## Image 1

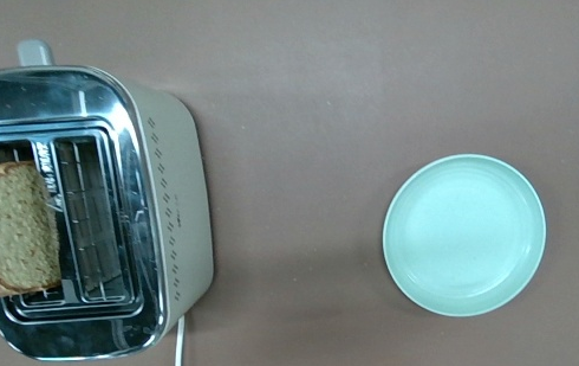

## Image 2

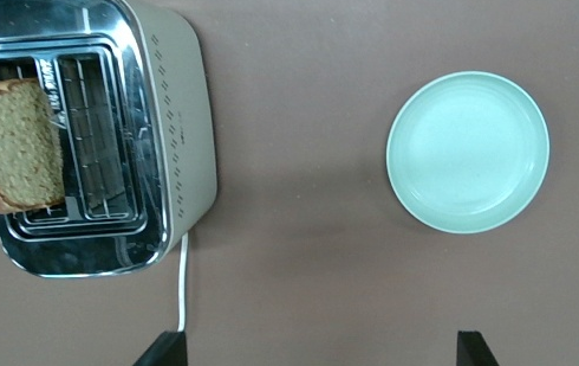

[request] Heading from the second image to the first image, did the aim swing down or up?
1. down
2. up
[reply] 2
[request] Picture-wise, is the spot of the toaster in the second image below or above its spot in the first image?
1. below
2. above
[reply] 2
